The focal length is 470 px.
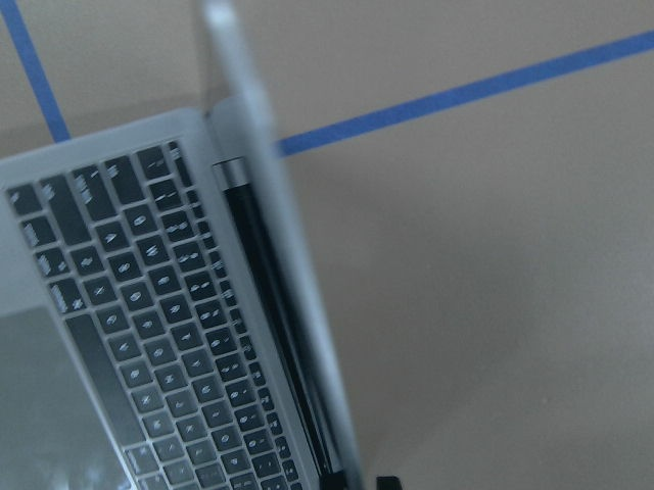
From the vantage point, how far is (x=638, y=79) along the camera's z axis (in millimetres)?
265

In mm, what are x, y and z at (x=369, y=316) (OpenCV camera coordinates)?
(27, 45, 306)

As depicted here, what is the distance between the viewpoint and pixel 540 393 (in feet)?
1.04

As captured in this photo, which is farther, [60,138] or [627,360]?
[627,360]

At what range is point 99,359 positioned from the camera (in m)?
0.27

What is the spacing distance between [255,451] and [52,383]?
0.12 meters

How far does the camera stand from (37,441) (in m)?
0.28

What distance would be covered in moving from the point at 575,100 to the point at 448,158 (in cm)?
7.8

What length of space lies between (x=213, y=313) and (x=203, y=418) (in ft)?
0.21

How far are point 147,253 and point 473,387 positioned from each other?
0.22 meters

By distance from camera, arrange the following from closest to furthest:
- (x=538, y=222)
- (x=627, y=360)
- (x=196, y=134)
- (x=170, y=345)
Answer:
1. (x=196, y=134)
2. (x=170, y=345)
3. (x=538, y=222)
4. (x=627, y=360)

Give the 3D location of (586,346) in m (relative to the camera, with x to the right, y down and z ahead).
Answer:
(0.169, 0.065, 0.308)

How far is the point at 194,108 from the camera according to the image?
26.4 cm

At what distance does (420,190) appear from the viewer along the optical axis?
28.4cm

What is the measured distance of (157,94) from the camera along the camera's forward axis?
0.27 meters

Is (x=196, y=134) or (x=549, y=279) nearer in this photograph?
(x=196, y=134)

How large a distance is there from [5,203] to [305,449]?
214mm

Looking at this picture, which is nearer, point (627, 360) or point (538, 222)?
point (538, 222)

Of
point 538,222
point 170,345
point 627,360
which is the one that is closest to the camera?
point 170,345

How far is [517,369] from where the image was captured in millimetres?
313

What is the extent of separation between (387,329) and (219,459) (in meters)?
0.13

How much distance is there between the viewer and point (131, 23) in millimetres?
260

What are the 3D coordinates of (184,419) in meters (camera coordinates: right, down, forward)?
(-0.083, 0.100, 0.275)
